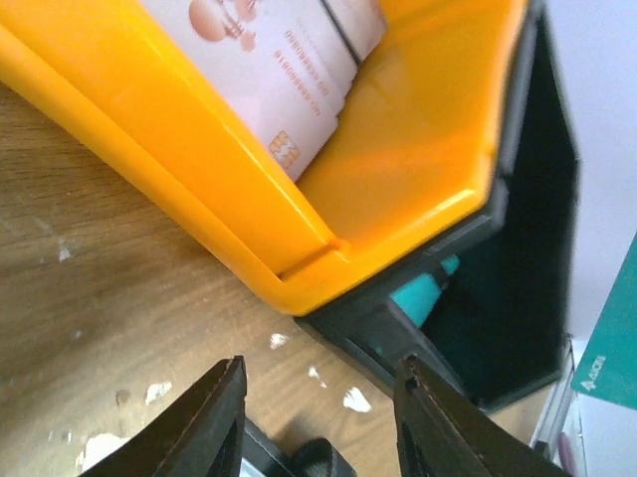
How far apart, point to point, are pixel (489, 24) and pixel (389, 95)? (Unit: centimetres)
4.5 centimeters
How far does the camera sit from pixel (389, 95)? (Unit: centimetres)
15.0 centimeters
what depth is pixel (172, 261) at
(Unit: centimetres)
12.3 centimeters
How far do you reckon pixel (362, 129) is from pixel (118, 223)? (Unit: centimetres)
9.0 centimeters
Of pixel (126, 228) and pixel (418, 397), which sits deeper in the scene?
Pixel (126, 228)
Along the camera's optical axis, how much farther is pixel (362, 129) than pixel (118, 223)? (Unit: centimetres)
3.5 centimeters
